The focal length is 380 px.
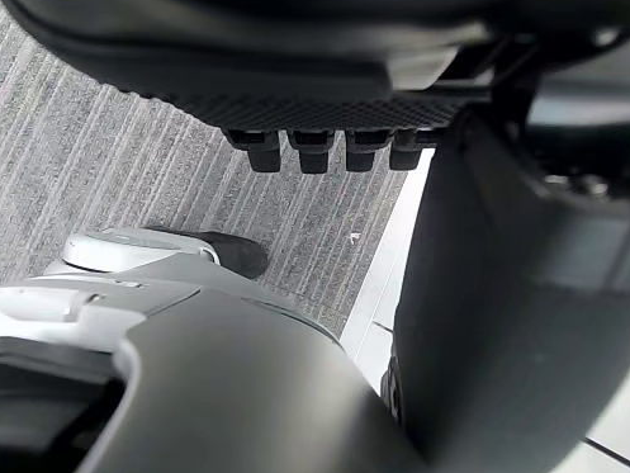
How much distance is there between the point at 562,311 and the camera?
0.149ft

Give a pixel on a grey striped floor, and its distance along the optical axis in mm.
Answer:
(34,164), 551 mm

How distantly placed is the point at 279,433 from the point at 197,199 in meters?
0.57

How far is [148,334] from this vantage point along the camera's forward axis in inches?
3.00

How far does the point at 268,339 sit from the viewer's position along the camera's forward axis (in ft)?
0.28

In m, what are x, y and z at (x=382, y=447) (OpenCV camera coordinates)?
(0.012, 0.037, 0.067)

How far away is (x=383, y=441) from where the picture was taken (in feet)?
0.22

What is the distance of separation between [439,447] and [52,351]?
0.238ft

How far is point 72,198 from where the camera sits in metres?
0.56

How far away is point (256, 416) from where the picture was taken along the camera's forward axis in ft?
0.21

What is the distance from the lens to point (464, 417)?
6.0cm

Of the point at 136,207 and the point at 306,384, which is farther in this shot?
the point at 136,207

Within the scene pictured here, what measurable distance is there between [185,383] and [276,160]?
0.08 m

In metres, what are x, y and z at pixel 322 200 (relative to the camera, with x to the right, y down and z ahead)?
(0.014, -0.059, 0.626)

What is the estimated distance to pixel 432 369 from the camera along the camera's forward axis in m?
0.06

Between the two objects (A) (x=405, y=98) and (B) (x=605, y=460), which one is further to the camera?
(B) (x=605, y=460)

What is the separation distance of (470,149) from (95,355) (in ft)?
0.25

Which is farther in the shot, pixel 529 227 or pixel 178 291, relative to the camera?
pixel 178 291
